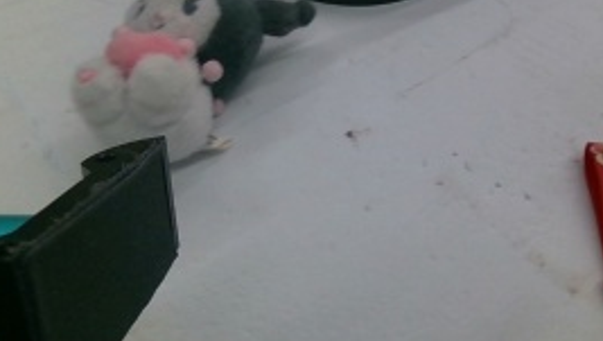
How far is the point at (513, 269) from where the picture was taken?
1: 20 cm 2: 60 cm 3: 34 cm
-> 1
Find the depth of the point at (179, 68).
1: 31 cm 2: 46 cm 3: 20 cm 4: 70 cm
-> 3
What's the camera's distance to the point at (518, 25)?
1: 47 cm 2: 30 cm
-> 2
